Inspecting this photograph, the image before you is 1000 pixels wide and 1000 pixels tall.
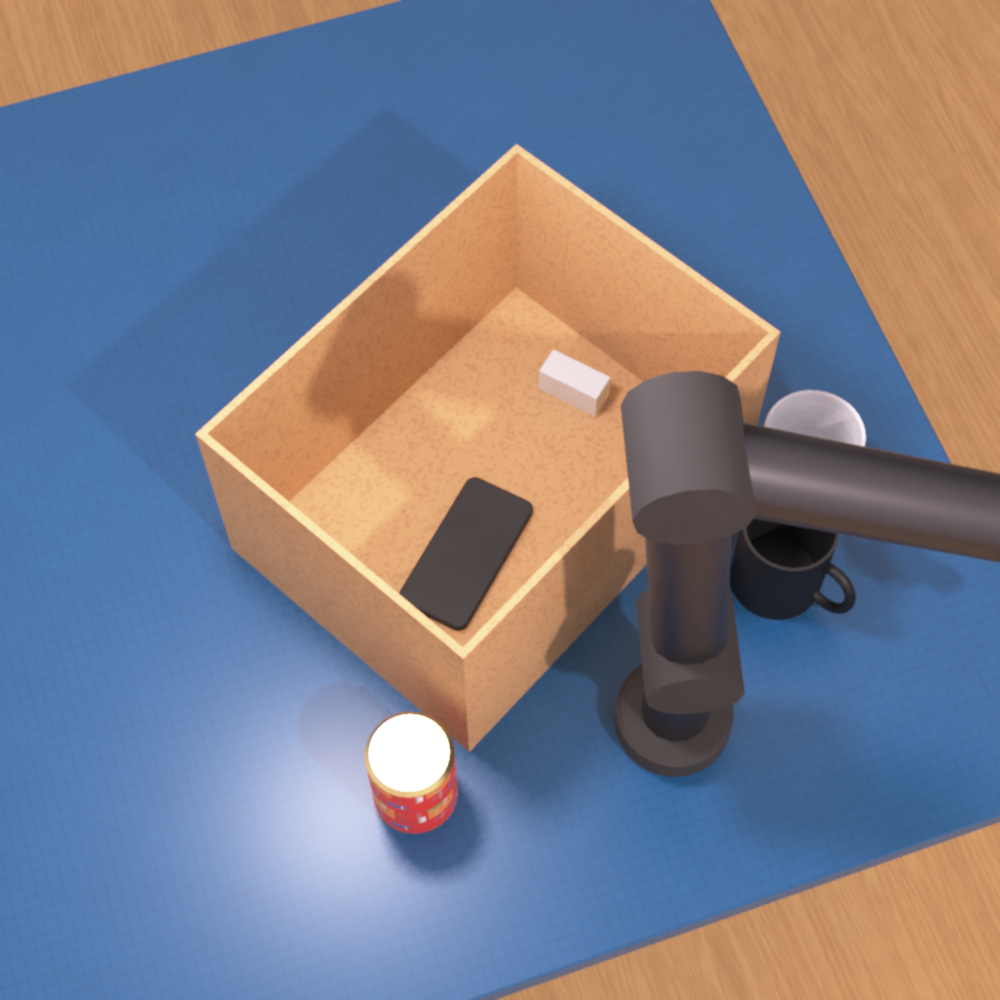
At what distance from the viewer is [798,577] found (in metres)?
1.572

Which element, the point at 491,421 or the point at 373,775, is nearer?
the point at 373,775

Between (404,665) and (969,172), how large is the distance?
1603 millimetres

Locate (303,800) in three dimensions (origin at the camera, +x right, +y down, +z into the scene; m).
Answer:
(-0.172, 0.263, 1.580)

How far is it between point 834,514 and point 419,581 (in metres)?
0.572

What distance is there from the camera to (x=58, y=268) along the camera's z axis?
183.5 centimetres

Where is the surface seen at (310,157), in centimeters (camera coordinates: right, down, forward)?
(-19.9, -35.9, 189.7)

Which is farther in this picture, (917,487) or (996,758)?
(996,758)

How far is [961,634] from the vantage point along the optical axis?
5.407 ft

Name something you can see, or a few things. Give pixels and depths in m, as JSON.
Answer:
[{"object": "can", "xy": [412, 772], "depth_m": 1.476}, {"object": "block", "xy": [574, 382], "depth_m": 1.727}]

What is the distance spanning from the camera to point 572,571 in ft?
4.901

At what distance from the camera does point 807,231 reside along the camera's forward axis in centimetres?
185.1

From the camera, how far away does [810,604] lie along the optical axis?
1653 mm

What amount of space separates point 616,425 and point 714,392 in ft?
1.964

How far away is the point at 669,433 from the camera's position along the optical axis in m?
1.132

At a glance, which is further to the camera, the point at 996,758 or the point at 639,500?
the point at 996,758

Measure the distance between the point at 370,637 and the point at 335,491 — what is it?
0.205 m

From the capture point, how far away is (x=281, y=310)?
1810 millimetres
